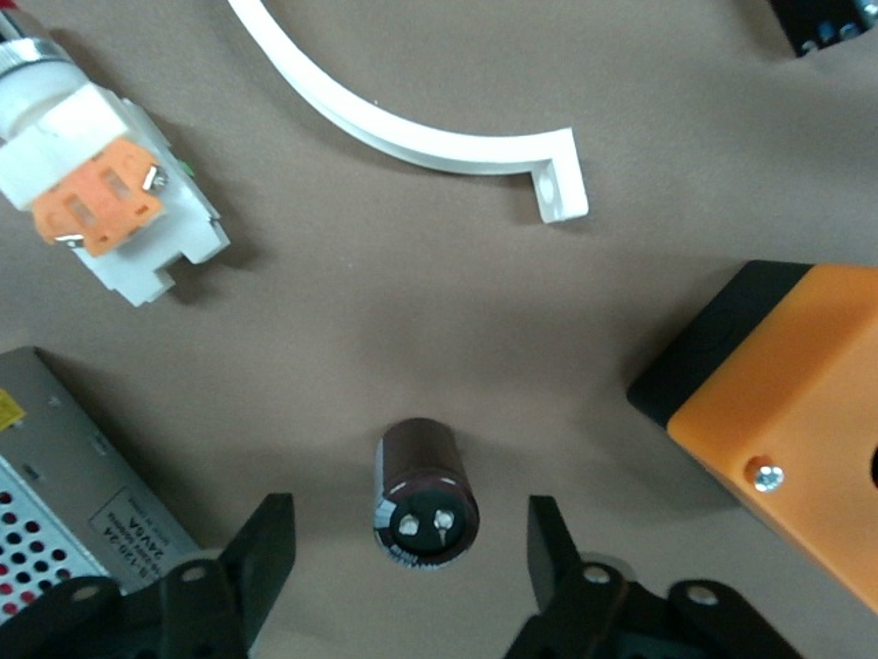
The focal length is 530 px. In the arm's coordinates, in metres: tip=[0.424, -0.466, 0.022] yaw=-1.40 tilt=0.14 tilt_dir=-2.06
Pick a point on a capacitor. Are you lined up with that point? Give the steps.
Capacitor: at (427, 499)
Where the gripper would land: (409, 536)
Offset right in the image: about 0.005 m
Offset up in the image: about 0.019 m
Image right, in the arm's axes = (cos(yaw), sin(yaw)) = (cos(-1.40), sin(-1.40)) = (0.170, -0.985)
Image up, in the arm's axes = (-sin(yaw), cos(yaw)) = (0.985, 0.170)
Move = offset right * image right + offset up * image up = 0.005 * (0.170, -0.985) + 0.019 * (0.985, 0.170) = (0.020, -0.002) m
Goal = tip + move = (0.424, -0.466) + (0.020, -0.002) = (0.444, -0.468) m
Distance to move = sqrt(0.020^2 + (-0.002)^2) = 0.02010 m
Lined up (within 0.02 m)? 0.02010 >= 0.02, so no
